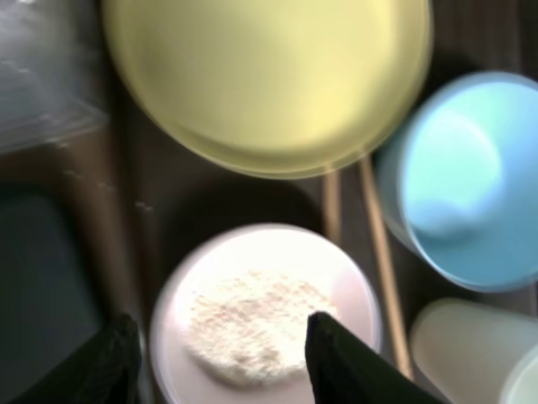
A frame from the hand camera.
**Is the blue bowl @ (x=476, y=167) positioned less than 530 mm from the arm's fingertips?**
Yes.

